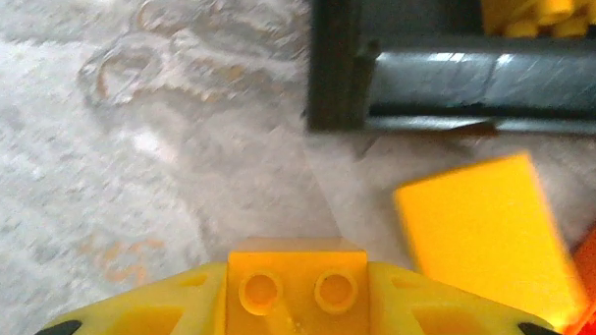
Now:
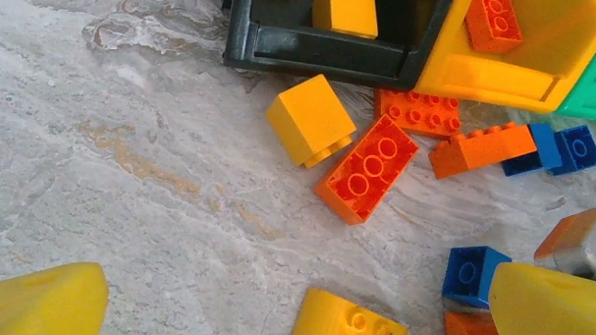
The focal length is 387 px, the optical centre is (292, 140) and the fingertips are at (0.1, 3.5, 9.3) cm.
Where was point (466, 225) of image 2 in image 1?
out of view
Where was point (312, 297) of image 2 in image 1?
out of view
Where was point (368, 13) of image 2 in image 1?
out of view
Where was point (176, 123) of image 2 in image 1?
[232, 229]
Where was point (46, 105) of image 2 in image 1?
[30, 213]
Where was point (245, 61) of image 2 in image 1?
[352, 127]
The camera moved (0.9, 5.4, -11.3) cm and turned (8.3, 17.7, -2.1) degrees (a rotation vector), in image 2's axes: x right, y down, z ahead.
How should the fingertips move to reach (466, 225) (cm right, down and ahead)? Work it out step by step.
In image 1: out of view, so can't triangulate
Depth by eye ≈ 26.2 cm
Right of the camera = (x - centre x) · depth / focal length = (466 - 292) · 26.2 / 387 = 11.8 cm
Down from the camera = (y - centre y) · depth / focal length = (225 - 140) · 26.2 / 387 = 5.8 cm
Offset = (right, down, depth) - fingertips = (11.8, 5.8, 26.2) - (0.1, 3.5, 9.3) = (11.7, 2.3, 16.9) cm
Between the fingers? no
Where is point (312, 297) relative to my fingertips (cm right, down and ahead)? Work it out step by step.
In image 1: out of view, so can't triangulate
Depth by eye ≈ 20.9 cm
Right of the camera = (x - centre x) · depth / focal length = (312 - 292) · 20.9 / 387 = 1.1 cm
Down from the camera = (y - centre y) · depth / focal length = (297 - 140) · 20.9 / 387 = 8.5 cm
Offset = (right, down, depth) - fingertips = (1.1, 8.5, 20.9) - (0.1, 3.5, 9.3) = (1.0, 5.0, 11.6) cm
Between the fingers? no
